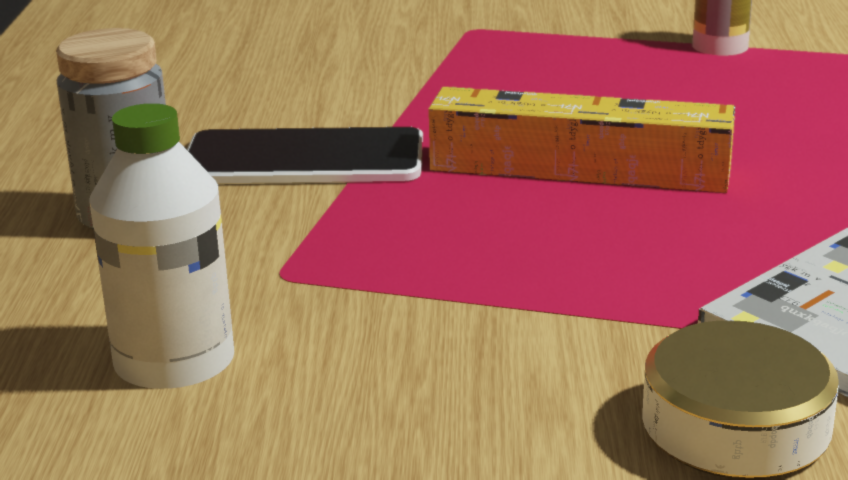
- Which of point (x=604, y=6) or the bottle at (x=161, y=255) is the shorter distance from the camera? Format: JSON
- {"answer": "bottle at (x=161, y=255)"}
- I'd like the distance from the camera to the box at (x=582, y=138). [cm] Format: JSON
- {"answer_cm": 88.9}
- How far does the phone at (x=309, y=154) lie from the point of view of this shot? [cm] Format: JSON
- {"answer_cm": 93.1}
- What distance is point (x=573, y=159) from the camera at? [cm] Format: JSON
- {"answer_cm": 89.6}
